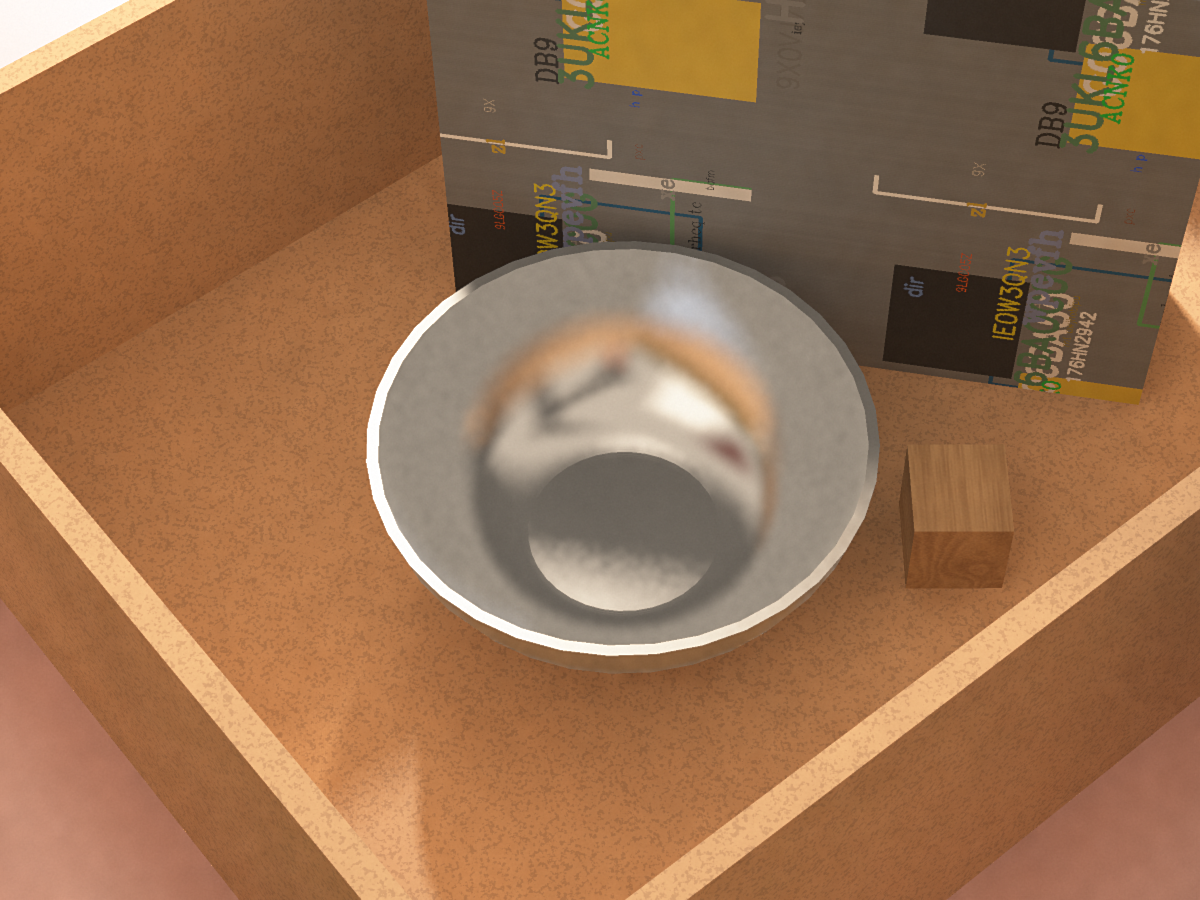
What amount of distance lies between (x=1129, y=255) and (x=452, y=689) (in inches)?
8.70

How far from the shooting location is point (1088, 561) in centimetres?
55.4

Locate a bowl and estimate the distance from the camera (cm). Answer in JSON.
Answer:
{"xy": [623, 454], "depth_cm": 71.3}

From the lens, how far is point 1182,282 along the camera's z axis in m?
0.753

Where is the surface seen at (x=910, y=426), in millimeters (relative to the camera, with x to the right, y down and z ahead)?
(92, -7, 722)

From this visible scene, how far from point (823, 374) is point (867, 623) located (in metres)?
0.071

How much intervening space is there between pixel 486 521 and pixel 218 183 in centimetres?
13.2

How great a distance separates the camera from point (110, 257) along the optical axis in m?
0.716

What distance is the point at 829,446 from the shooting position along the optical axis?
683mm

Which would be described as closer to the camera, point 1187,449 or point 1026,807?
point 1026,807

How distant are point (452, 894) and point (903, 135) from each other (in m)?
0.233

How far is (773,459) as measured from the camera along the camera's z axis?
70.0 centimetres

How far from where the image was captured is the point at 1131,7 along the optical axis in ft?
1.973

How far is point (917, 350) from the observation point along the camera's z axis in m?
0.724

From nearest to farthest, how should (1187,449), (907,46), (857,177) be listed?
(907,46) < (857,177) < (1187,449)

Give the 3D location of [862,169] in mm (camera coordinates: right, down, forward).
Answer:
(71, -76, 666)

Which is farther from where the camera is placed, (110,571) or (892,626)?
(892,626)

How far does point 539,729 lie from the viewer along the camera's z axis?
66.4 cm
